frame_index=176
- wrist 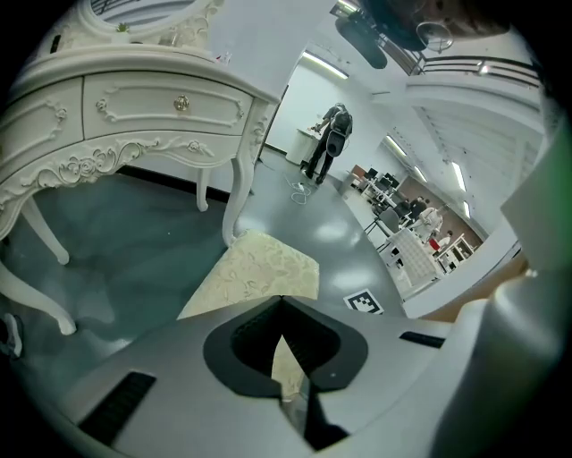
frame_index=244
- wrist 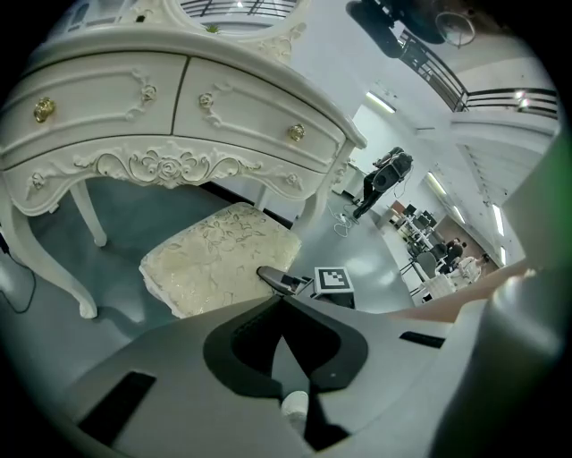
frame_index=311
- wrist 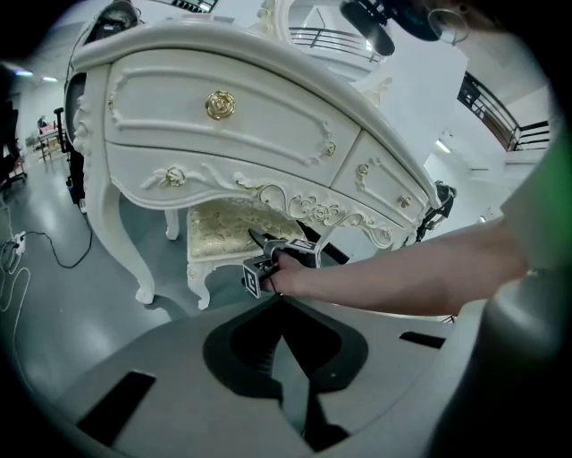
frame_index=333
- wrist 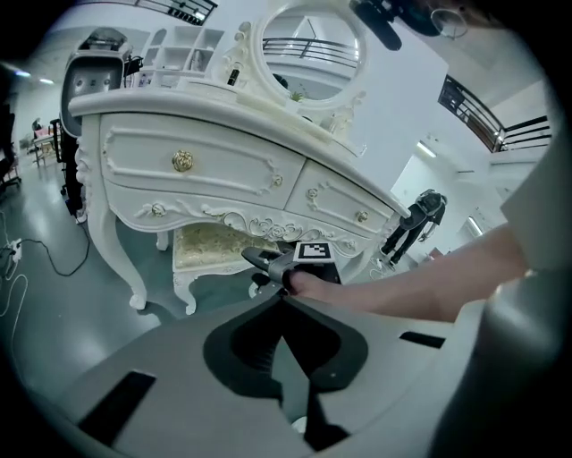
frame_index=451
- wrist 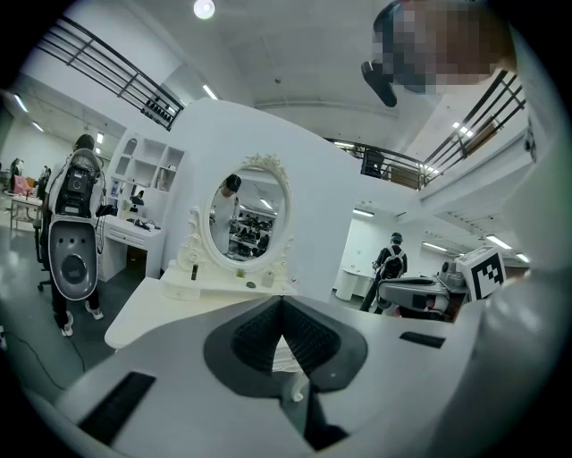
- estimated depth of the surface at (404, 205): 8 feet
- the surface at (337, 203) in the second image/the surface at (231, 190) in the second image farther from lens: The surface at (337, 203) in the second image
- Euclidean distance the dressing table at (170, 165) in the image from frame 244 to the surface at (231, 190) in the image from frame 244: 3 feet
